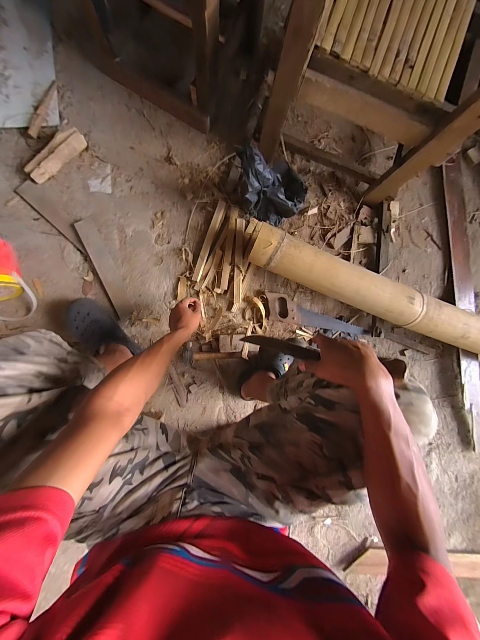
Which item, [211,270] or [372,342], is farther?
[372,342]

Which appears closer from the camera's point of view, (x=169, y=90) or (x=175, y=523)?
(x=175, y=523)

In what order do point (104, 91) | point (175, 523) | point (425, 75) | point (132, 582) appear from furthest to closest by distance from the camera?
point (104, 91) > point (425, 75) > point (175, 523) > point (132, 582)

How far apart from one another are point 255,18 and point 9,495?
1.234 m

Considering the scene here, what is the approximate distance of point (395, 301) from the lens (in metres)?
0.677

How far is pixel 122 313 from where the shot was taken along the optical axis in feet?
2.354

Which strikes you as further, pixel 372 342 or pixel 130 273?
pixel 372 342

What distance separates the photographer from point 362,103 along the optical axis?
541mm

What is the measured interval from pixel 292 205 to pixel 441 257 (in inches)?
24.21

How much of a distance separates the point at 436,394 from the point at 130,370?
1070 millimetres

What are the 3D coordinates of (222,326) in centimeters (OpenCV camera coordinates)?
(-6.0, 2.2, 77.6)

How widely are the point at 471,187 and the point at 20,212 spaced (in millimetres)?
1541

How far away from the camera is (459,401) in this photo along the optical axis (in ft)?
2.815

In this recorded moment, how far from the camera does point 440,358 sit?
884 mm

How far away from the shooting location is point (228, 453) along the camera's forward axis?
0.417 meters

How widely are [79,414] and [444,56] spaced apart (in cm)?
97.5

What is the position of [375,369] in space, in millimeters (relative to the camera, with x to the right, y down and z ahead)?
(182, 66, 307)

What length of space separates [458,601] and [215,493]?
1.030ft

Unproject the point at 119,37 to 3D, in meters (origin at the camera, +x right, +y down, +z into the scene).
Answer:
(-0.364, -0.857, 0.693)

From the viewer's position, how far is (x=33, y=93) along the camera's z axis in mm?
747

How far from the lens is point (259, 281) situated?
30.49 inches

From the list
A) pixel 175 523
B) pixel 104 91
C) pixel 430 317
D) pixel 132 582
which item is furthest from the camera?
pixel 104 91

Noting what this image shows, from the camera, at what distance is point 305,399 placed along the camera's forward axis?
43.6cm
